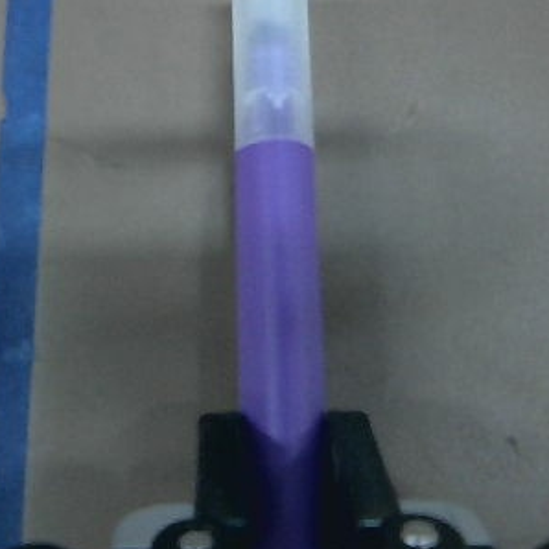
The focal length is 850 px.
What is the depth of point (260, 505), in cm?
13.1
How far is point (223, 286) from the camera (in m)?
0.18
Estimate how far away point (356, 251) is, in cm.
17.8
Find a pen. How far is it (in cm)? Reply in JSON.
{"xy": [279, 297], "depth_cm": 15.0}
